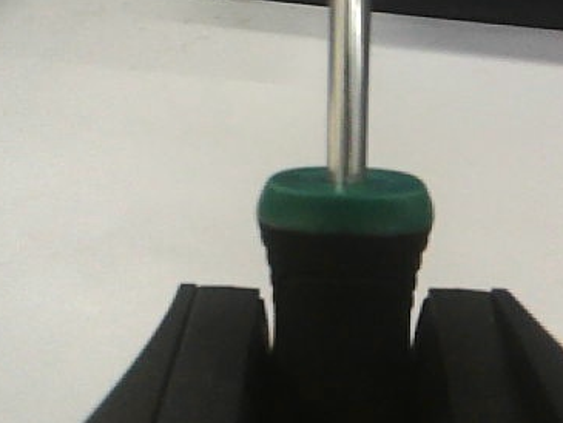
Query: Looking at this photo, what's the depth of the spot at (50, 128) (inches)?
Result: 29.9
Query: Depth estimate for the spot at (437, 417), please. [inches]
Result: 3.8
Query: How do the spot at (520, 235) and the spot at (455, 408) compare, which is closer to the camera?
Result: spot at (455, 408)
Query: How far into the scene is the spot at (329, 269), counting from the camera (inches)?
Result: 4.3
